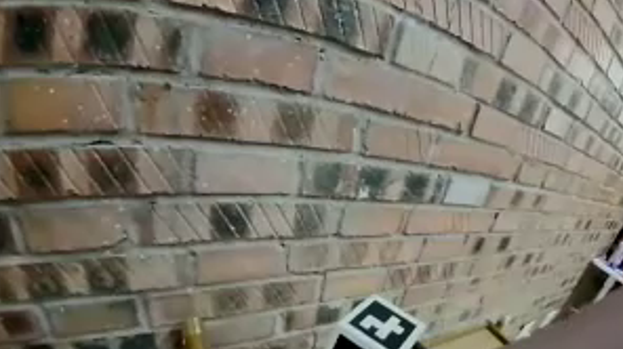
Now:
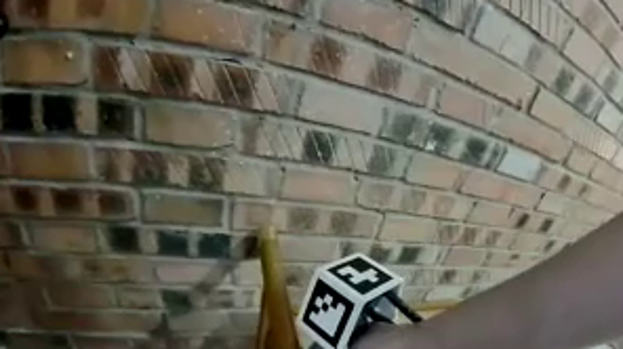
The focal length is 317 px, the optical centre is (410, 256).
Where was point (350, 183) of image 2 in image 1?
[277, 252]
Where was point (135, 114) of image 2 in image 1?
[12, 225]
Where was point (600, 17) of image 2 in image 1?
[539, 17]
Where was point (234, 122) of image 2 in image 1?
[122, 214]
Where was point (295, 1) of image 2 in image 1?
[164, 54]
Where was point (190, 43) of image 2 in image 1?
[49, 131]
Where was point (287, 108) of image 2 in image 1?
[180, 185]
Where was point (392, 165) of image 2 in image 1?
[322, 222]
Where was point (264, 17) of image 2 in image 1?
[129, 82]
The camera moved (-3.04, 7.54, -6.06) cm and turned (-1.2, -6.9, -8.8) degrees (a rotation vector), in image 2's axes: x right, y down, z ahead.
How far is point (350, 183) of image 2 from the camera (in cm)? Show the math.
Match in image 1: (277, 252)
Lens distortion: small
Corrected for the turn = (277, 252) rotated by (1.2, 6.9, 8.8) degrees = (322, 229)
Disparity in y = 229 - 183 = 46 px
Pixels from centre = 229 - 256 = -27 px
Depth = (focal length * move down - pixels from centre * move ahead) / disparity = (317 * 7.54 - (-27) * (-6.06)) / 46 = (2390.18 - 163.62) / 46 = 2226.56 / 46 = 48.4 cm
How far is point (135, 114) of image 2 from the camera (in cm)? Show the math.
Match in image 1: (12, 225)
Lens distortion: too large to triangulate
Depth: about 28.5 cm
